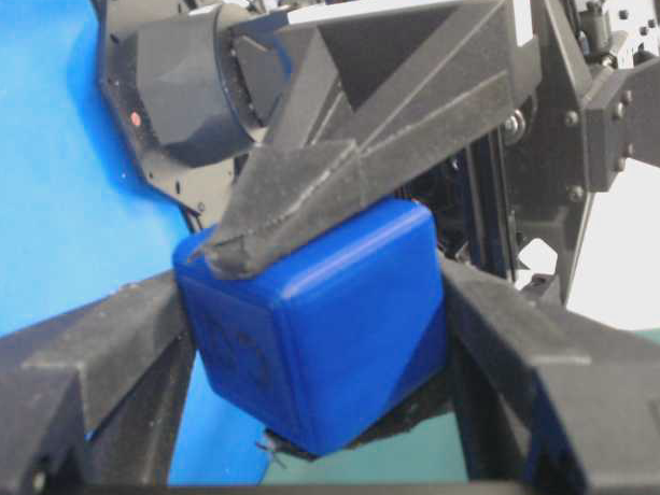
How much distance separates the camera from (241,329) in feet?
0.409

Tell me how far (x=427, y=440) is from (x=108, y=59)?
0.463m

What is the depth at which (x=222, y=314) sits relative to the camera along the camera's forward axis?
0.417ft

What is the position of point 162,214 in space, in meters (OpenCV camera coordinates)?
(-0.142, -0.028, 0.591)

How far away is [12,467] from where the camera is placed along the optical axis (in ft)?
0.252

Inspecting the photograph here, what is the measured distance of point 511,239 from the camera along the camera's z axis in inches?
7.60

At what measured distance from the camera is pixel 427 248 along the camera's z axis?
134 mm

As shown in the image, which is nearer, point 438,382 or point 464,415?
point 464,415

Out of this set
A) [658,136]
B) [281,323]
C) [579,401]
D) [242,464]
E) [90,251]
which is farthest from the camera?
[242,464]

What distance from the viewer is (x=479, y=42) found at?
14.7cm

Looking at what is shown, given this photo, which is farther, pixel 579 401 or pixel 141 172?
pixel 141 172

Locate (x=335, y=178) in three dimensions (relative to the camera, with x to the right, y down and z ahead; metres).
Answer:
(0.001, -0.013, 0.126)

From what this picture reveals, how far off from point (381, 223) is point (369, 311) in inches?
0.65

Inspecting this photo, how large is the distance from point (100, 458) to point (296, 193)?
2.21 inches

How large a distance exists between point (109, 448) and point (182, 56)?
1.570 feet

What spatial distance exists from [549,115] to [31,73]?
0.390 metres

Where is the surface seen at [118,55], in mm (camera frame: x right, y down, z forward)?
(-164, -150, 544)

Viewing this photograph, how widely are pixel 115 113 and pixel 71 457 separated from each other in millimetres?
477

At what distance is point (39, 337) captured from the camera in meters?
0.102

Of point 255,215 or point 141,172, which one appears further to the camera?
point 141,172

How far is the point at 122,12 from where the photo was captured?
561mm

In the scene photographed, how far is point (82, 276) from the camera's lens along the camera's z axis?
485 millimetres

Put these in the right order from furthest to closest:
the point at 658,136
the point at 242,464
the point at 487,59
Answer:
the point at 242,464, the point at 658,136, the point at 487,59
